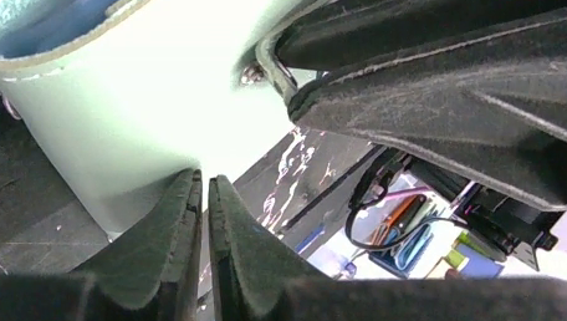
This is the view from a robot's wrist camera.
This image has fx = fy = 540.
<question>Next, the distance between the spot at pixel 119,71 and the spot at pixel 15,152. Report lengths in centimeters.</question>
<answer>4 centimeters.</answer>
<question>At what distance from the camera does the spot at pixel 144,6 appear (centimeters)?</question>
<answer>8 centimeters.</answer>
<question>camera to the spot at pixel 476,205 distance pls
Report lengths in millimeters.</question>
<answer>508 millimeters.</answer>
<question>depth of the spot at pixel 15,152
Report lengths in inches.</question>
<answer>4 inches.</answer>
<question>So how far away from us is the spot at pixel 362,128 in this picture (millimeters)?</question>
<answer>124 millimeters.</answer>
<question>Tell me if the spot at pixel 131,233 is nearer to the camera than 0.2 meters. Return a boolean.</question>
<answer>True</answer>
